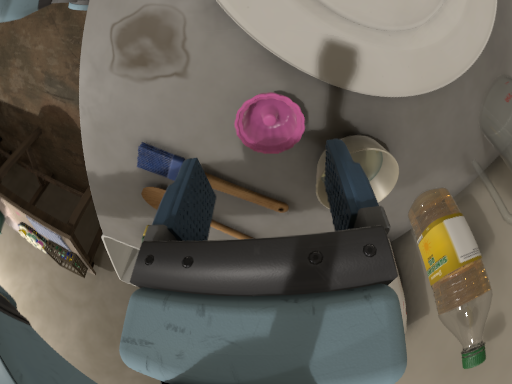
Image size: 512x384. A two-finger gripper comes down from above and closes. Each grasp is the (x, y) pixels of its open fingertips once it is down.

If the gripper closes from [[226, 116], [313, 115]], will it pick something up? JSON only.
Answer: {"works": true}

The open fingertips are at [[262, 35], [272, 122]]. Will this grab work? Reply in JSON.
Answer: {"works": false, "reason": "blocked"}

